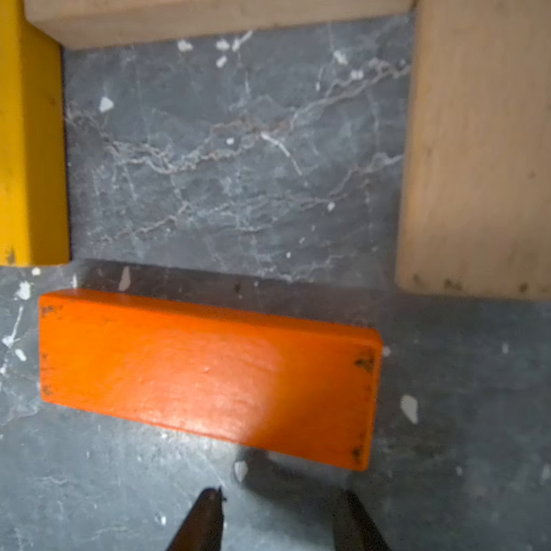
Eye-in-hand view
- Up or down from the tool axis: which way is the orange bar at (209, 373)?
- up
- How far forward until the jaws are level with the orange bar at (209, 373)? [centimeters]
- 0.7 centimeters
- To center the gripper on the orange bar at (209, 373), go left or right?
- left
